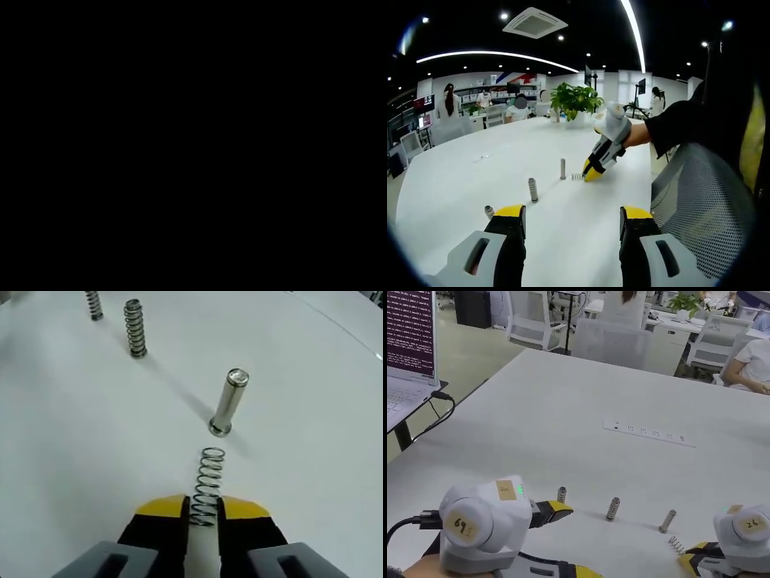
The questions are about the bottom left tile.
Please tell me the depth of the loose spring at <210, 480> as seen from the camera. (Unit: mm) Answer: about 134 mm
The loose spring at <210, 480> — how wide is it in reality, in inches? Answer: about 0.7 in
